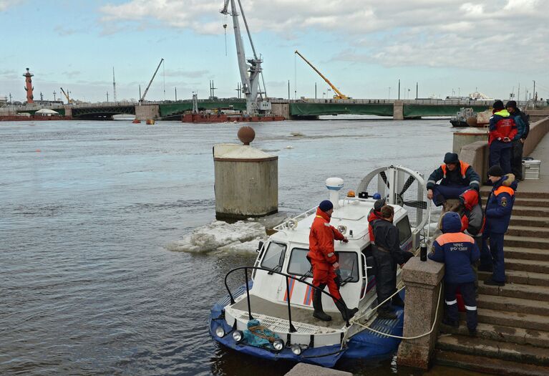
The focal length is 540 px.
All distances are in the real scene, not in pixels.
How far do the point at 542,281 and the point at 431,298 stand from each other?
2.41 meters

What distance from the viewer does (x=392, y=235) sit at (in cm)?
898

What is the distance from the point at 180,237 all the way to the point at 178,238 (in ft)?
0.73

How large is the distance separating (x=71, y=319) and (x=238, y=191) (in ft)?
29.5

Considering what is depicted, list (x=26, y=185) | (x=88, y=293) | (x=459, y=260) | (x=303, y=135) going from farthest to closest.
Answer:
(x=303, y=135) → (x=26, y=185) → (x=88, y=293) → (x=459, y=260)

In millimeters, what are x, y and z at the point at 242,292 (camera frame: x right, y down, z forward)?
(-645, 2094, 10797)

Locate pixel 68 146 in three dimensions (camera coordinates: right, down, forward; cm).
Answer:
(-2463, -496, 6438)

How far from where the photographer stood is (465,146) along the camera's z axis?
1369cm

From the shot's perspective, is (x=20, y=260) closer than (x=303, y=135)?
Yes

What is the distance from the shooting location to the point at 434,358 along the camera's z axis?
27.2 ft

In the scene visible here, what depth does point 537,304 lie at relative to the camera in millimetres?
8641

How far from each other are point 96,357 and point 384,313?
5375 millimetres

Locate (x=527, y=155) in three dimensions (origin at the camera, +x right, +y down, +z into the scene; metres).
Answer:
(9.30, -1.21, 19.83)

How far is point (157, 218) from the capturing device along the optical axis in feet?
73.0

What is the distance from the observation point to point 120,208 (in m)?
24.7

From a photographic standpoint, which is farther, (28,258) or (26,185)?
(26,185)

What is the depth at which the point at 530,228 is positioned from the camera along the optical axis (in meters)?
10.3

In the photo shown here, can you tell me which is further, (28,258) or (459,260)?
(28,258)

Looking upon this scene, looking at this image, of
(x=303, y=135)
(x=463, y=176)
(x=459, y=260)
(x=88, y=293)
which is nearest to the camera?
(x=459, y=260)

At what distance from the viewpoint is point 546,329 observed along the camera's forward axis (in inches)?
323

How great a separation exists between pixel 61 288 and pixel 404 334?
940 centimetres

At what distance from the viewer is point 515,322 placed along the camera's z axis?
8.39m

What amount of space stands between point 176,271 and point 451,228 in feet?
29.2
